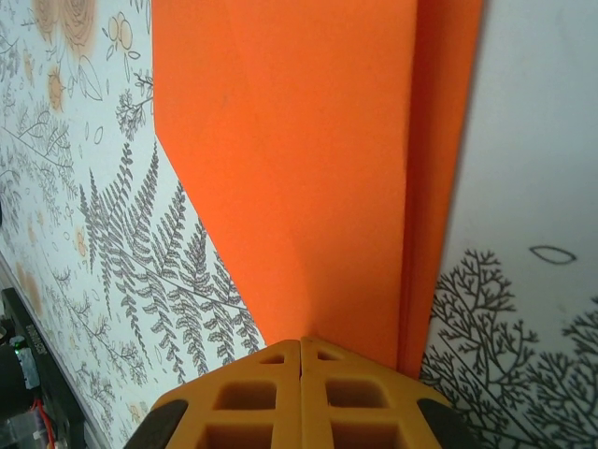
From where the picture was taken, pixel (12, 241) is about 341 millimetres away.
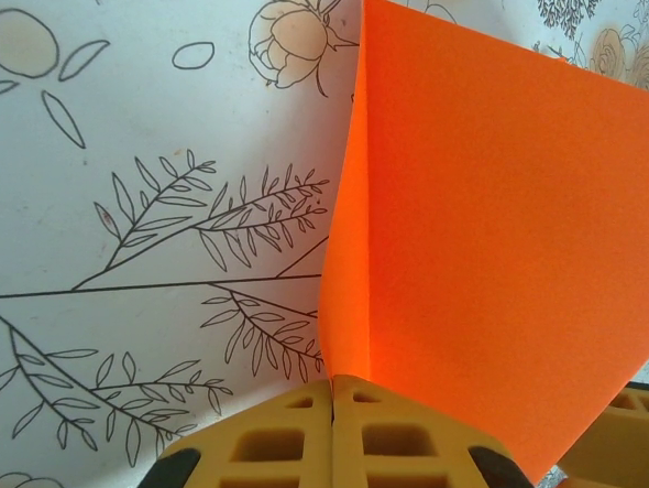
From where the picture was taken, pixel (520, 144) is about 89 millimetres away.
